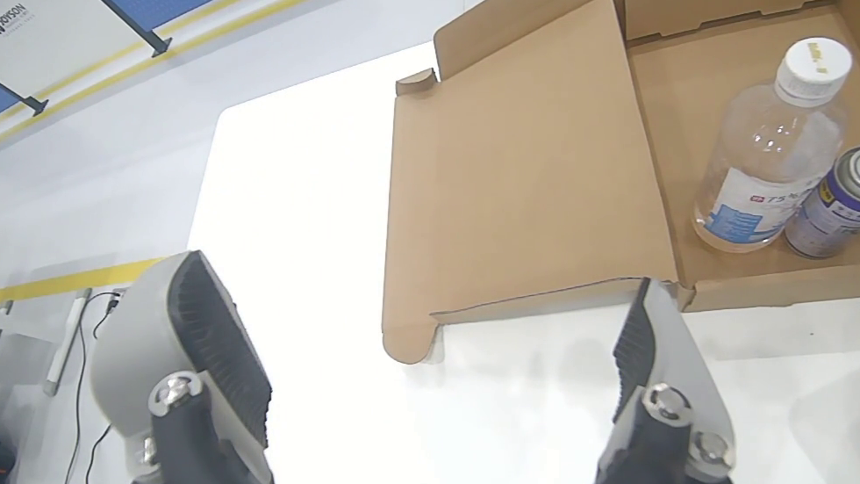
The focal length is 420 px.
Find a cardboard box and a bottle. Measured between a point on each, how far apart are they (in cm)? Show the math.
Cardboard box: at (549, 169), depth ≈ 38.1 cm
Bottle: at (779, 140), depth ≈ 22.7 cm
Difference across the image ≈ 8.8 cm
Depth difference = 38.1 − 22.7 = 15.4 cm
Total distance = √(difference across the image² + depth difference²) = √(8.8² + 15.4²) = 17.7 cm
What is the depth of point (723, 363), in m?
0.317
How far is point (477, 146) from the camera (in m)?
0.441
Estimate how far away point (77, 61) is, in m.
2.887
